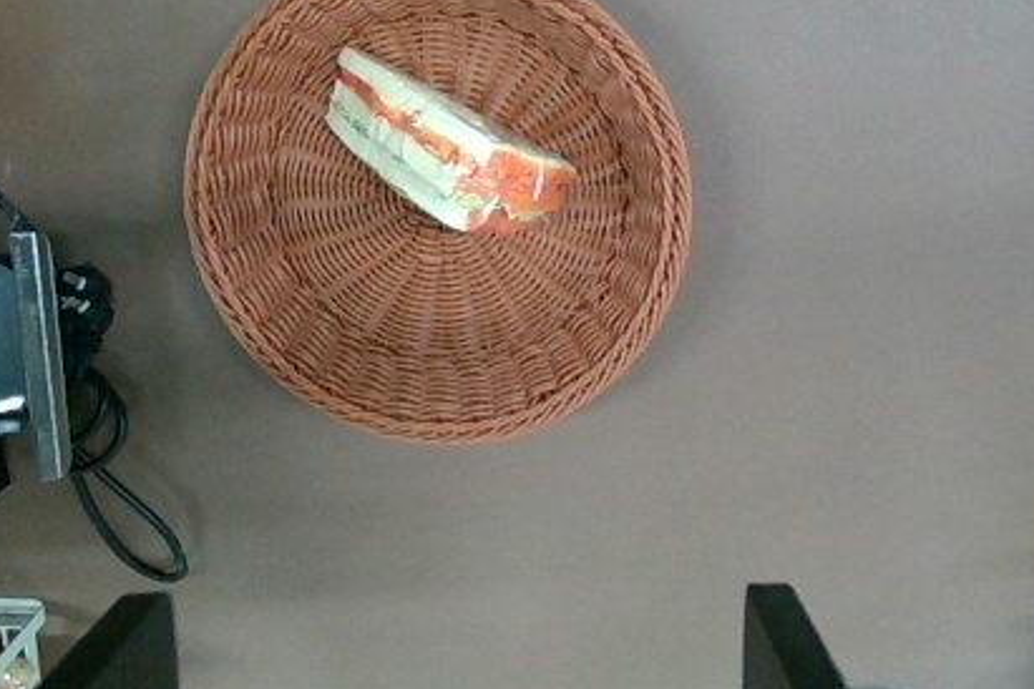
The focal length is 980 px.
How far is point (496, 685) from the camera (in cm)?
70.7
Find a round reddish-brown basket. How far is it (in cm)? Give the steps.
Position in the image: (293, 305)
Opposite edges: (184, 194), (690, 194)
Size in pixels = 690 - 184 = 506 px
True size ~ 29.3 cm
Distance from the camera = focal length * true size / size in pixels = 980 * 29.3 / 506 = 56.7 cm
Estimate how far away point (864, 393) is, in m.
0.65
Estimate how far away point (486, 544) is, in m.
0.68
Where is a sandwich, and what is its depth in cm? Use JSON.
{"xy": [446, 147], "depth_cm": 51.3}
